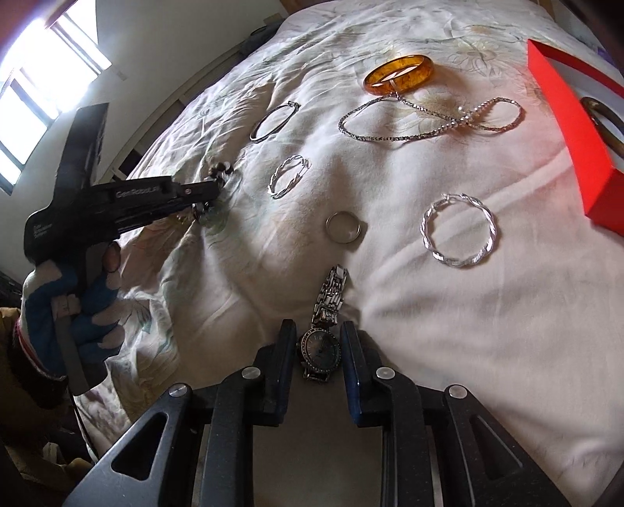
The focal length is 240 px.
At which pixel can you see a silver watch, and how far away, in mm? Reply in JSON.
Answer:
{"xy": [320, 350], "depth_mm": 109}

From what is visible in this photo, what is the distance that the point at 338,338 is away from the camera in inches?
4.55

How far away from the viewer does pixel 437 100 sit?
5.44 inches

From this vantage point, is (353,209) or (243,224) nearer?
(353,209)

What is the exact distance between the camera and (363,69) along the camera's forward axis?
21.4cm

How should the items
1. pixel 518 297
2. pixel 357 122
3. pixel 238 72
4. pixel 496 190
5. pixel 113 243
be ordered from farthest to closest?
pixel 238 72 > pixel 357 122 > pixel 113 243 > pixel 496 190 > pixel 518 297

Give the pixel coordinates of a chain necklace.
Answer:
[429, 120]

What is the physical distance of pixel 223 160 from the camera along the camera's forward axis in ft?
0.795

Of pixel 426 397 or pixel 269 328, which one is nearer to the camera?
pixel 426 397

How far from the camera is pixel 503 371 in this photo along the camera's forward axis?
0.222 feet

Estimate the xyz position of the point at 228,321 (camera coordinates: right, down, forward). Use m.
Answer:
(-0.051, 0.032, 0.129)

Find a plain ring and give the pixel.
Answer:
(344, 227)

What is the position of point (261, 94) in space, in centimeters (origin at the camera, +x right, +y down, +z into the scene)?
(-8.1, -24.2, 27.1)

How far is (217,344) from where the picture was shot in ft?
0.402

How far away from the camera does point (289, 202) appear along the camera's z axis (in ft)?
0.507

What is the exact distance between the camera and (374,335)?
0.351ft

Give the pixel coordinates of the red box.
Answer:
(565,128)

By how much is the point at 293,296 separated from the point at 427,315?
7.1 cm

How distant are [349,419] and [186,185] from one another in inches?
7.99

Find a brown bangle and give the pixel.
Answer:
(602, 117)

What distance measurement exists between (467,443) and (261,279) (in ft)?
0.421

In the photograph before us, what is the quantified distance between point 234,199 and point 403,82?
17.9 cm
